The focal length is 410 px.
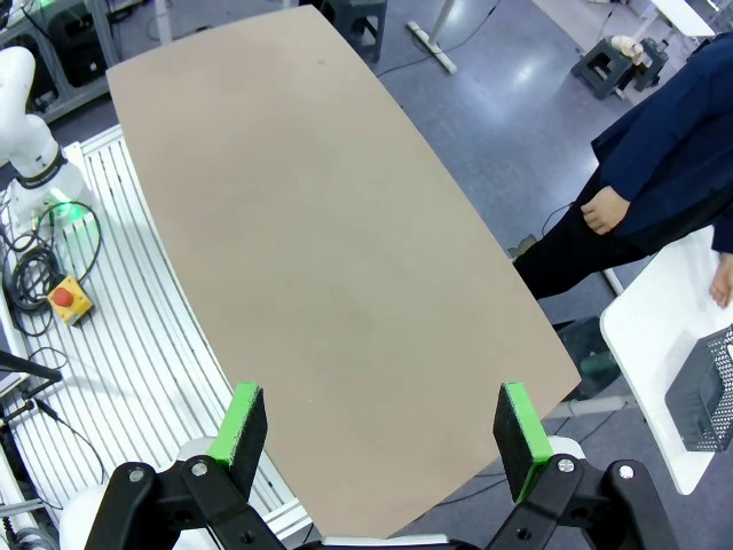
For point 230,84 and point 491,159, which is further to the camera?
point 491,159

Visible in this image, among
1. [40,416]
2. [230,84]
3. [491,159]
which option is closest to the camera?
[40,416]

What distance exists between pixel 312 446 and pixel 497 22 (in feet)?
10.56

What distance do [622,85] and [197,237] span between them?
11.302 ft

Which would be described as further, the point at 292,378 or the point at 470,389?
the point at 470,389

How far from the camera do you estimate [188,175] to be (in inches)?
29.60

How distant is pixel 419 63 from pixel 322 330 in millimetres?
2123

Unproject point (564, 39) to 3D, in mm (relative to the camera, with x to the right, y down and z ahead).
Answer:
(1650, -2072, 2806)

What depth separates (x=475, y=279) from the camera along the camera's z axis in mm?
810

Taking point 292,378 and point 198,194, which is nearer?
point 292,378

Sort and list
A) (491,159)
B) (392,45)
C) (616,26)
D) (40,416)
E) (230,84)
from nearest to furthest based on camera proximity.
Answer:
(40,416)
(230,84)
(491,159)
(392,45)
(616,26)

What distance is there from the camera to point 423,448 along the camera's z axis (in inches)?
26.81

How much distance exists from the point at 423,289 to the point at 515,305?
0.667 ft

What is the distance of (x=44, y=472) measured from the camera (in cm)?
62.0

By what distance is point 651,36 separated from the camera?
3.05 metres

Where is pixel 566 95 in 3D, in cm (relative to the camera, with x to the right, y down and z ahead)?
(139.5, -133.5, 249.4)

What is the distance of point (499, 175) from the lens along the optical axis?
2.07 metres

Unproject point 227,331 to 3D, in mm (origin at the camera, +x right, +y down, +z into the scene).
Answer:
(-241, 80, 678)

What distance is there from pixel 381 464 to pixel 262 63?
2.978ft

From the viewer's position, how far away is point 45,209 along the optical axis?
72.8 centimetres

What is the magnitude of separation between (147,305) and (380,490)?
1.947ft

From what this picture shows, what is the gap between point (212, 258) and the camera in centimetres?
71.2

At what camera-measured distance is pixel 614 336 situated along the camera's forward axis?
0.85 m
